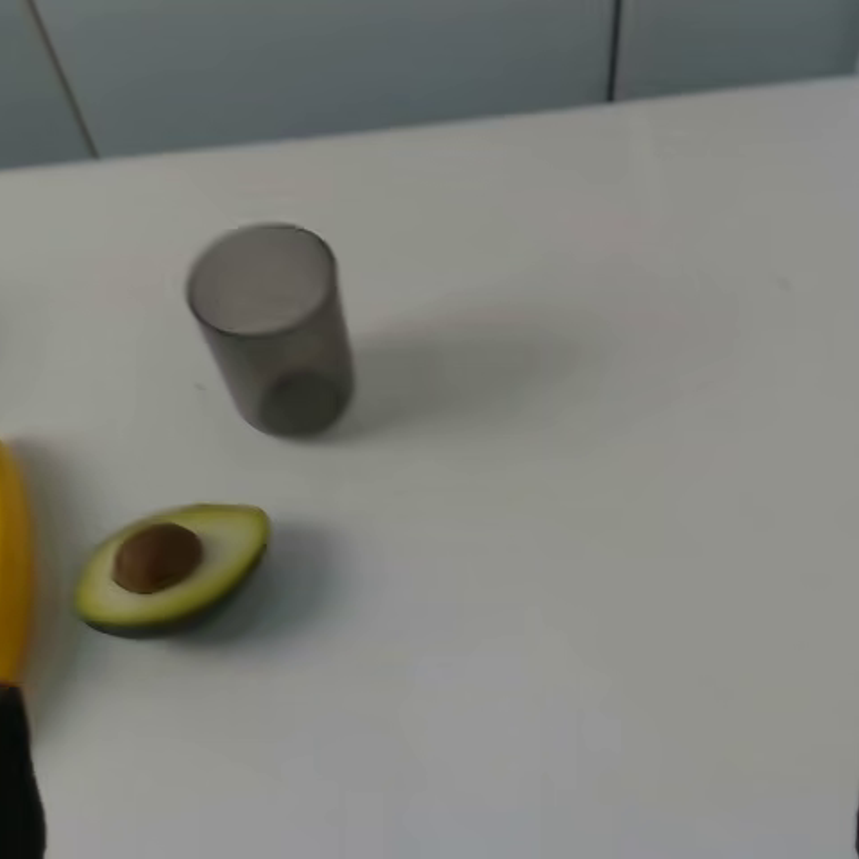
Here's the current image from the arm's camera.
> Is the grey cup at <271, 326> inside 20 centimetres of the manipulator's finger tips?
No.
